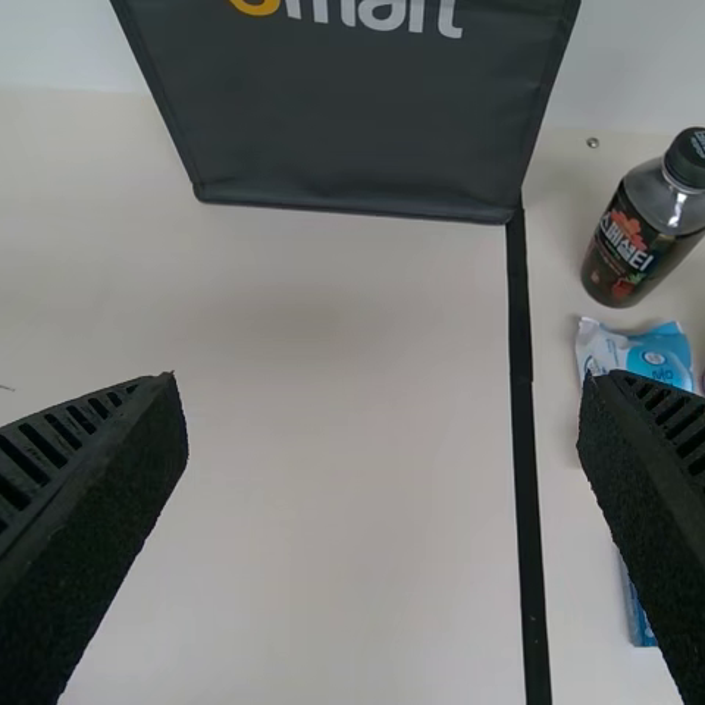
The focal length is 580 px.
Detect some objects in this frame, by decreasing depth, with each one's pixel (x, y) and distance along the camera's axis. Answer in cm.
blue white plastic package: [661, 353]; 43.2 cm
black fabric bag: [409, 107]; 42.9 cm

